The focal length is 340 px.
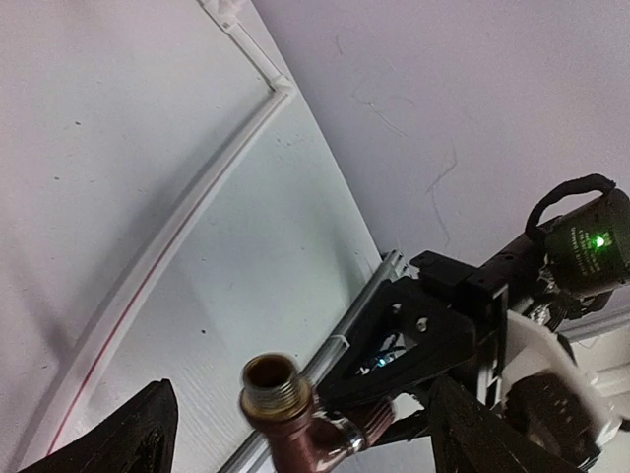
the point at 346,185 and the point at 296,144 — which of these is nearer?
the point at 296,144

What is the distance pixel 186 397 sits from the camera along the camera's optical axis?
0.926ft

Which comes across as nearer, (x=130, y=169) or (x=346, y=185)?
(x=130, y=169)

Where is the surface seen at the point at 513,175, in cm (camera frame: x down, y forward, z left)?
(-10.2, 54.2, -38.8)

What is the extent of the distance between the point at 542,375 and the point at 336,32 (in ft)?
2.236

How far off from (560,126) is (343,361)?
0.588 metres

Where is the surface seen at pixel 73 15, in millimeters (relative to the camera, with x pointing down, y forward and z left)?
(-263, 282, 286)

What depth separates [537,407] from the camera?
10.8 cm

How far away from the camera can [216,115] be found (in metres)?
0.439

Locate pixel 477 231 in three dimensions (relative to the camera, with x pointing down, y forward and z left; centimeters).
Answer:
(0.1, 61.1, -34.3)

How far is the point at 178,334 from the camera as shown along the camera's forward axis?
302mm

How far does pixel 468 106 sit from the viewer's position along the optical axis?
0.543 meters

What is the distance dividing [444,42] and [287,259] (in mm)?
483

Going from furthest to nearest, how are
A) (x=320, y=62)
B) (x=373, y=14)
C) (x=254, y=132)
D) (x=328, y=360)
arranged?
1. (x=320, y=62)
2. (x=373, y=14)
3. (x=254, y=132)
4. (x=328, y=360)

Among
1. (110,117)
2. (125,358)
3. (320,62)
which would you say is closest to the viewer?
(125,358)

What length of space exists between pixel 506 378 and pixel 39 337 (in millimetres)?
324

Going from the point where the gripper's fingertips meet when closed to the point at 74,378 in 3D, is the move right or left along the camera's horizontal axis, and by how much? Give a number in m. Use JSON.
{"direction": "left", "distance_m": 0.189}

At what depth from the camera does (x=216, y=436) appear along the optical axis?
28.9 centimetres

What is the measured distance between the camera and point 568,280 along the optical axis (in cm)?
15.6

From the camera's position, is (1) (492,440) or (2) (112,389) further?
(2) (112,389)

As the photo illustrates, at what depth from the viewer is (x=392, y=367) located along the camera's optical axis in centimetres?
15.0

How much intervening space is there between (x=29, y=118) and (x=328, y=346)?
0.466 metres

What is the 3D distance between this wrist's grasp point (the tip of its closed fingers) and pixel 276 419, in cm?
2.2

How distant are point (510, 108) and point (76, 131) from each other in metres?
0.655

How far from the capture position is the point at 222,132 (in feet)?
1.444

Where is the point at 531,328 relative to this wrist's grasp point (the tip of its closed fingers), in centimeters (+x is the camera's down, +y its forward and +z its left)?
(-0.2, 4.5, -11.4)

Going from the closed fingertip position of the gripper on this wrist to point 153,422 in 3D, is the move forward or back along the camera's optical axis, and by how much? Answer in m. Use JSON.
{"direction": "back", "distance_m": 0.022}
